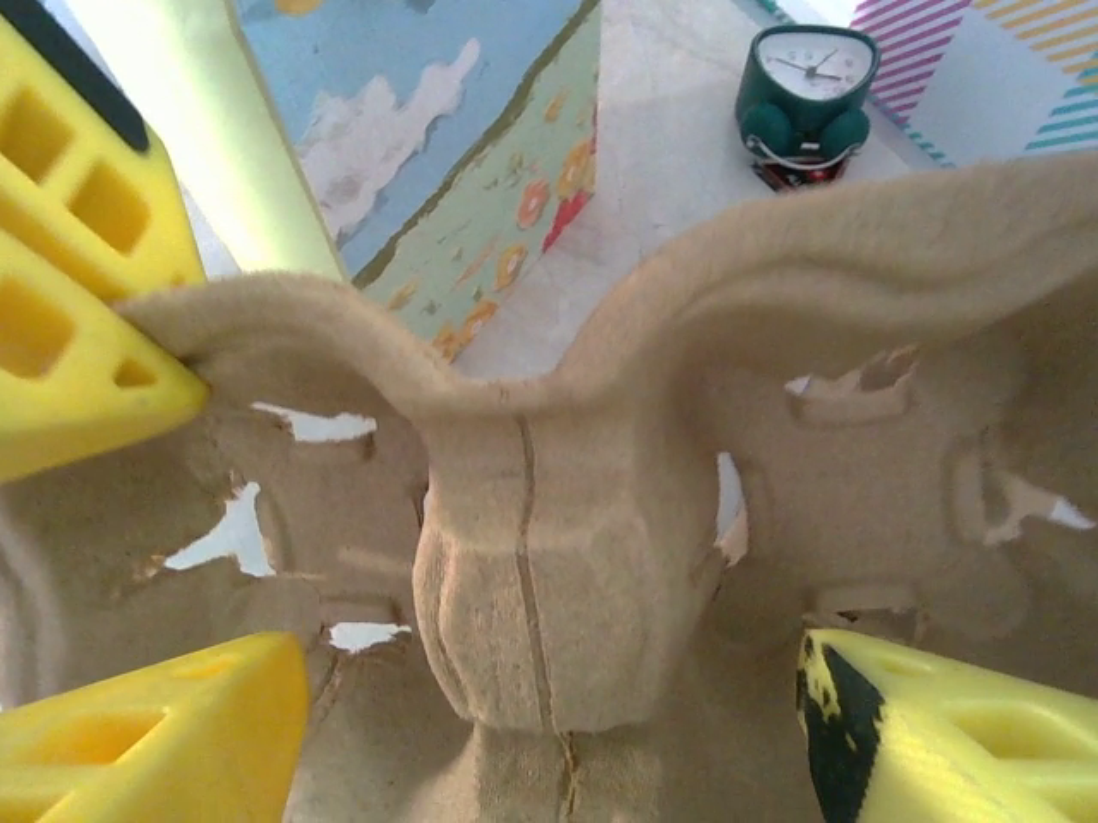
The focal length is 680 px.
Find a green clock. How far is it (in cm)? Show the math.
Position in the image: (807, 81)
Endpoints: (742, 85), (862, 104)
Size in pixels = √((862 - 742)² + (104 - 85)²) = 121 px
True size ≈ 8.0 cm
Depth = focal length · true size / size in pixels = 680 · 8.0 / 121 = 45.0 cm
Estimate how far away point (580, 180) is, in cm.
44.4
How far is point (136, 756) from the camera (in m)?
0.062
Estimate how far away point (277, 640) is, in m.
0.087
